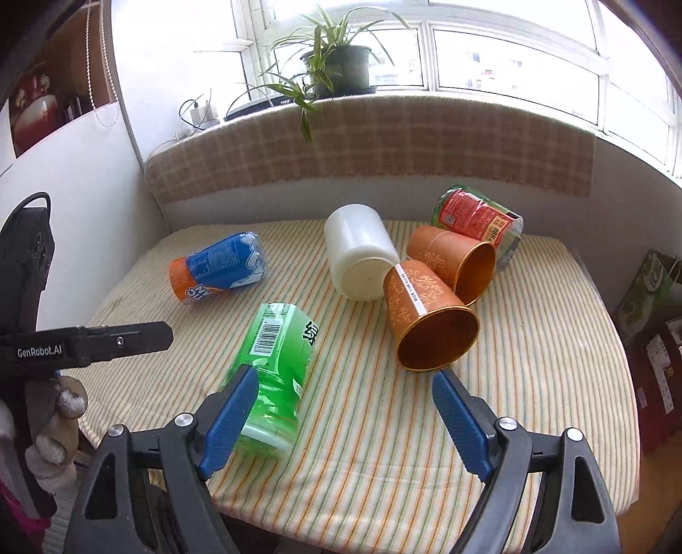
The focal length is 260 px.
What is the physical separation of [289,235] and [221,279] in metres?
0.146

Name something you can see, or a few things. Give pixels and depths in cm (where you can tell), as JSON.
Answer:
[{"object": "blue-and-orange cup", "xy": [218, 273], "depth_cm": 29.1}, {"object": "red-and-green cup", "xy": [478, 222], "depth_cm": 25.3}, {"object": "white cup", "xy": [362, 252], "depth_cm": 23.8}, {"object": "striped tablecloth", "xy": [375, 409], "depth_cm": 19.9}, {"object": "white wall", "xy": [64, 205]}, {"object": "potted plant", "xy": [337, 64]}]

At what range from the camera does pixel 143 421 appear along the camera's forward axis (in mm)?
200

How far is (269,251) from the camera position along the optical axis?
0.383 metres

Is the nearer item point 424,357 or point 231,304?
point 424,357

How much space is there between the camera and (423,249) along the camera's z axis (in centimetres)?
26.4

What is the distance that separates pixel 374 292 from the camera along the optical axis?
0.875 ft

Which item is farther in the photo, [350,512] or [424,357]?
[424,357]

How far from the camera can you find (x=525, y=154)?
11.51 inches

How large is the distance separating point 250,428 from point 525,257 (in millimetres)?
377

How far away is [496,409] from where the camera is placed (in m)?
0.177

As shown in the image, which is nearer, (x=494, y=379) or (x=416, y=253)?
(x=494, y=379)

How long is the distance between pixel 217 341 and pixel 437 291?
0.235m

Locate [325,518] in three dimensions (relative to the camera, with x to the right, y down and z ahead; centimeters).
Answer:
(-1.2, 15.9, 13.8)

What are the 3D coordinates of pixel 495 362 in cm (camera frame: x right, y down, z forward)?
(14.2, 6.1, 20.8)

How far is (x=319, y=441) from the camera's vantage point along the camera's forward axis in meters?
0.185

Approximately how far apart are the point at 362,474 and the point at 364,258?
183 mm

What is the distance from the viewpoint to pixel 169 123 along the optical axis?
1.597 feet
